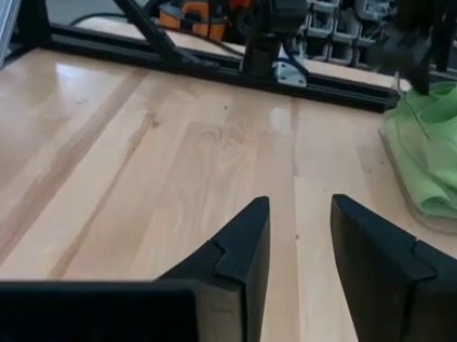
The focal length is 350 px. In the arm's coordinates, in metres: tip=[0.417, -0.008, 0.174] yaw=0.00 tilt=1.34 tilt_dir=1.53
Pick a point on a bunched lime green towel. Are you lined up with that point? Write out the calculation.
Bunched lime green towel: pixel (453, 159)
Where the gripper would land if lowered vertically: below the image
Offset right in the image: about 0.221 m
Offset up in the image: about 0.237 m
Image right, in the arm's axes = (cos(yaw), sin(yaw)) = (cos(0.00), sin(0.00)) = (1.000, 0.000)
Image up, in the arm's axes = (-sin(yaw), cos(yaw)) = (0.000, 1.000)
Move = offset right * image right + offset up * image up = 0.221 * (1.000, 0.000) + 0.237 * (0.000, 1.000) = (0.221, 0.237) m
Goal = tip + move = (0.417, -0.008) + (0.221, 0.237) = (0.638, 0.229) m
Distance to move = sqrt(0.221^2 + 0.237^2) = 0.324 m
Lined up (within 0.02 m)? 0.324 >= 0.02, so no
